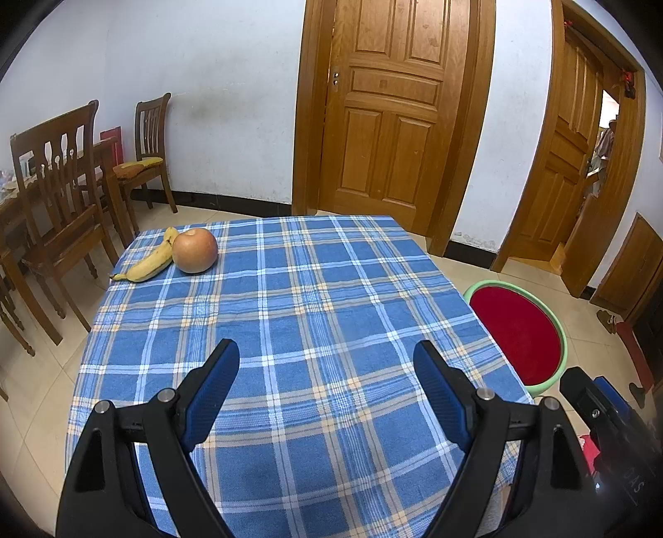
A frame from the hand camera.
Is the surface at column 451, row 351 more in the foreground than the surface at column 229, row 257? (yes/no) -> Yes
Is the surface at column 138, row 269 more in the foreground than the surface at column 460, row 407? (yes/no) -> No
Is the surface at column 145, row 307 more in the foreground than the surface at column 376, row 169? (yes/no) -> Yes
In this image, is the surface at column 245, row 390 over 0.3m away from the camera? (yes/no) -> No
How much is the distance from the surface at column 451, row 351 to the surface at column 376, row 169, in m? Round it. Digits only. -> 1.42
